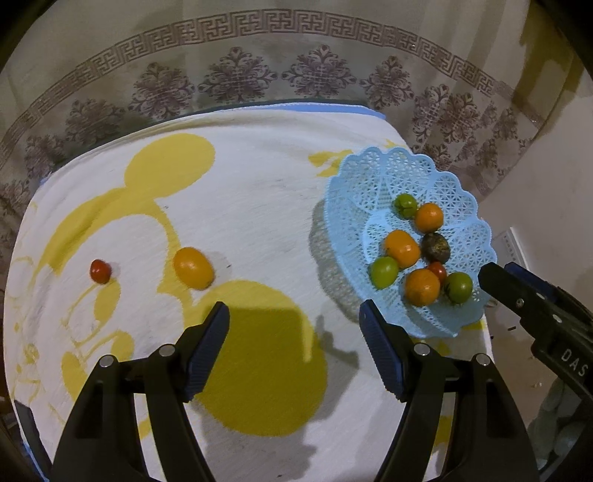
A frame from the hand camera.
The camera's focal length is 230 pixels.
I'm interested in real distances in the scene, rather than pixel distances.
(1) Length of the straight line joining the spot at column 382, row 371 and the spot at column 374, row 59? Don't use digits.
Solution: Forty-nine centimetres
(2) Judging from the image, how far is the spot at column 251, row 144 from the spot at column 258, row 233? Don't use digits.
Solution: Fifteen centimetres
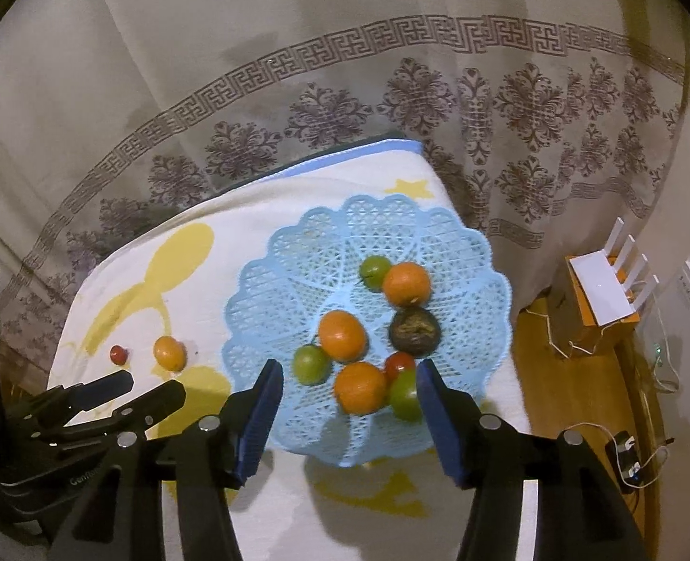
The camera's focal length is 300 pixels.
(3) Length of the straight line joining the spot at column 169, row 109 and the spot at column 450, row 299? Don't use digits.
Solution: Forty-eight centimetres
(4) Judging from the image, how far is the spot at column 598, row 335 from the spot at column 96, row 246? Don't use digits.
Solution: One hundred thirty-four centimetres
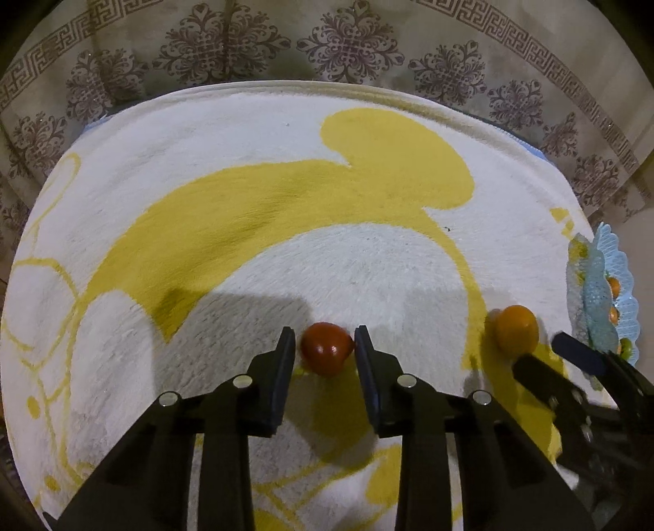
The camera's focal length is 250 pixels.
(5) Length of the straight line joining the spot at column 212, row 269 and the spot at column 407, row 71? Don't use digits.
Solution: Thirty-five centimetres
(6) Judging from the image, how far is the spot at column 248, row 198 from the spot at column 126, row 273? Don't use digits.
Solution: Ten centimetres
